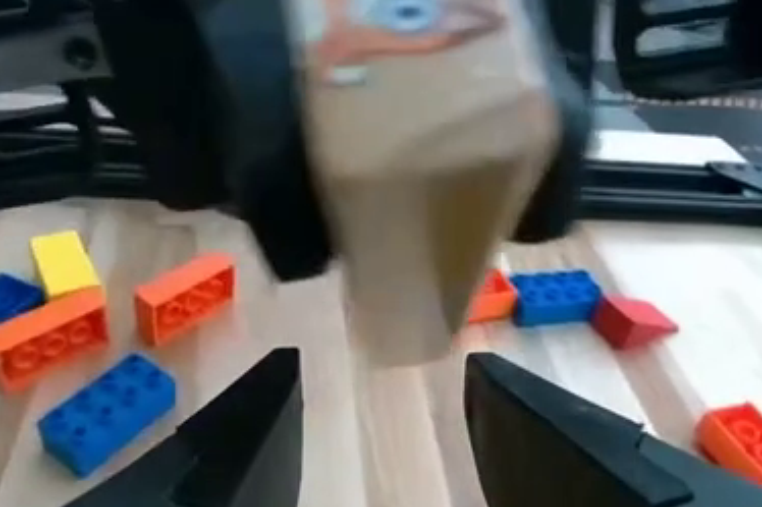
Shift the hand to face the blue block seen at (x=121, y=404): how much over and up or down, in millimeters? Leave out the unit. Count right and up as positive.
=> [-119, -130]
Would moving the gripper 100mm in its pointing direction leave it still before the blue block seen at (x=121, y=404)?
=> yes
